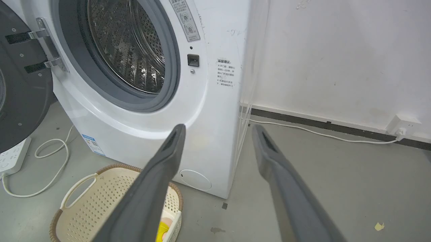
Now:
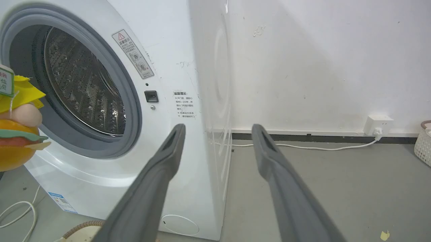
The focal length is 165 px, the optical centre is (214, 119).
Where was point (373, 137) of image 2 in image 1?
[394, 137]
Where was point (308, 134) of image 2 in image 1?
[328, 122]
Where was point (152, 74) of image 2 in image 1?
[198, 38]
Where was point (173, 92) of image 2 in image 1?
[217, 60]
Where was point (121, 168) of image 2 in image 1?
[151, 123]
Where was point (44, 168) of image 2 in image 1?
[80, 112]
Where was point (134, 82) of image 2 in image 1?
[178, 44]
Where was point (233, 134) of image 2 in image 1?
[252, 109]
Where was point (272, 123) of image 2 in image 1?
[293, 104]
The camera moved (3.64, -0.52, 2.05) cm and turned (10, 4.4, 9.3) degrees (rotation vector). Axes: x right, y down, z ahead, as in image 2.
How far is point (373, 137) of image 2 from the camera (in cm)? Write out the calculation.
Match in image 1: (394, 137)
Lens distortion: too large to triangulate
Depth: about 76.4 cm
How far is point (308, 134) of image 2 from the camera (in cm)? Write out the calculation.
Match in image 1: (328, 122)
Lens distortion: small
Without the rotation = (328, 122) rotated by (-10, -4.4, -9.3) degrees = (312, 133)
Disparity in x = 312 - 308 = 4 px, too small to triangulate
Depth: about 81.7 cm
